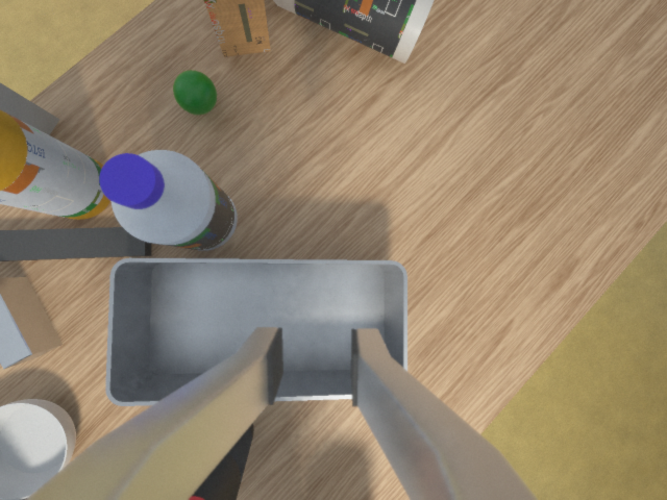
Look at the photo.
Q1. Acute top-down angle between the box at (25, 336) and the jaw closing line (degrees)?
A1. 61

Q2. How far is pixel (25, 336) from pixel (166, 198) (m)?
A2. 0.207

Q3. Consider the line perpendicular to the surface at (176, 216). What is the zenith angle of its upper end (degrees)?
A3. 56

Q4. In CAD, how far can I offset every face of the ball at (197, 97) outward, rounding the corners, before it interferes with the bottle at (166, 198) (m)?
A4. 0.067

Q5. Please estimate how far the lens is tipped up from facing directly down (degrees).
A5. 7

